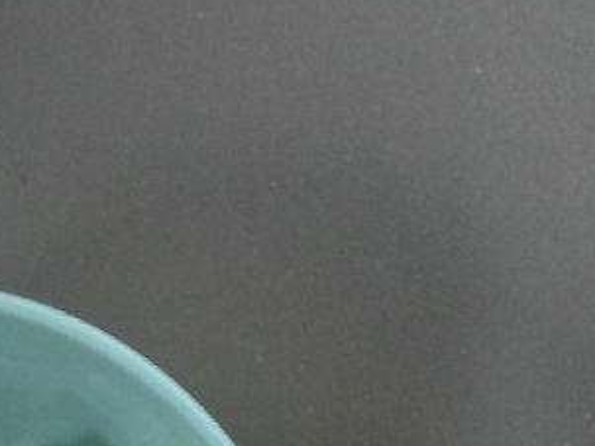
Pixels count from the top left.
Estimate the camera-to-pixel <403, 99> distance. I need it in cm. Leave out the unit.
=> 20.2
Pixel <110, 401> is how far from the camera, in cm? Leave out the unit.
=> 18.3
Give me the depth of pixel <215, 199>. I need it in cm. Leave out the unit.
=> 20.0
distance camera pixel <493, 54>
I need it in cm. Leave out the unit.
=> 20.3
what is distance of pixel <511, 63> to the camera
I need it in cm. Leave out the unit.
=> 20.3
